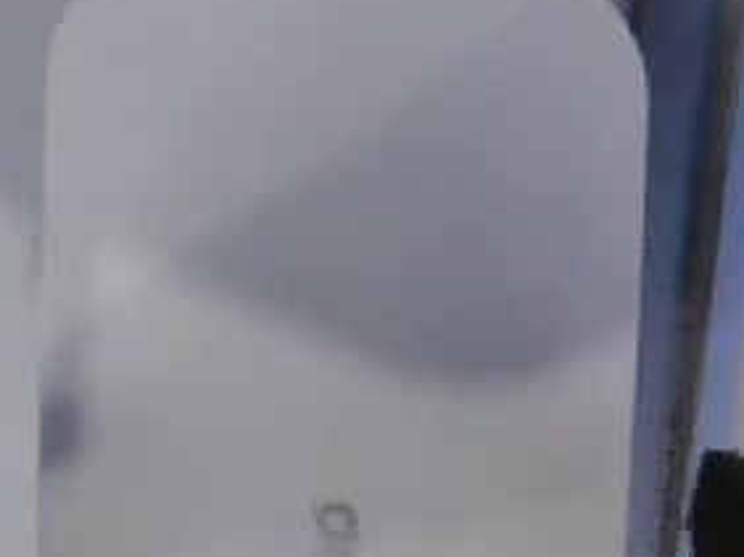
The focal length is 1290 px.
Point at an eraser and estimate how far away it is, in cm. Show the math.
Position in the image: (344, 476)
Opposite edges: (46, 443), (629, 452)
Span in pixels = √((629 - 46)² + (452 - 443)²) = 583 px
Actual span ≈ 6.2 cm
Distance = focal length × actual span / span in pixels = 1290 × 6.2 / 583 = 13.7 cm
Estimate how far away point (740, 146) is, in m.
0.166
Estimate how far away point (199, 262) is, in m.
0.135
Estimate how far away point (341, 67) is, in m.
0.135
